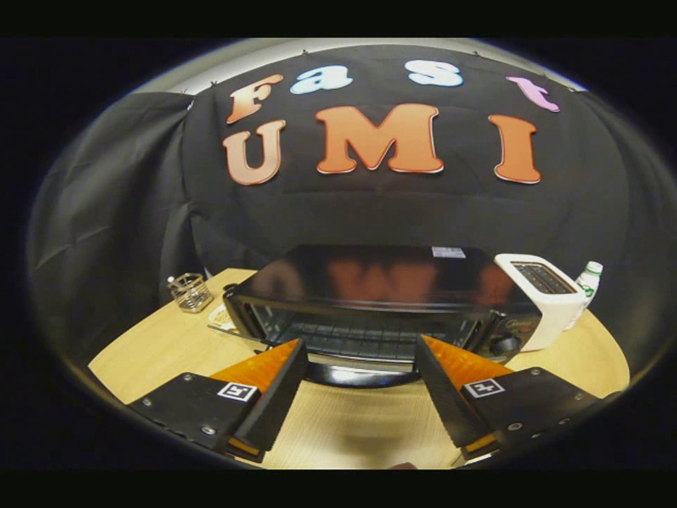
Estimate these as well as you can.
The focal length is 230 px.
Compute the depth of the spot at column 367, row 240 in camera coordinates. -> That's 626 mm.
whats closer to the camera the spot at column 319, row 162 or the spot at column 183, row 418 -> The spot at column 183, row 418 sits closer.
What distance is the spot at column 314, row 92 from the camera at? -> About 482 mm.
Is the spot at column 472, row 336 less than 130 mm from the camera? (Y/N) -> N.
I'd like to know which is nearer the camera: the spot at column 474, row 183 or the spot at column 264, row 326. -> Pretty sure it's the spot at column 264, row 326.
I need the actual distance from the spot at column 183, row 418 to the spot at column 474, row 183, not the on-screen one. -> That's roughly 660 mm.
What is the distance between the spot at column 472, row 336 and the spot at column 314, row 92, measured point to point? -> It's about 681 mm.
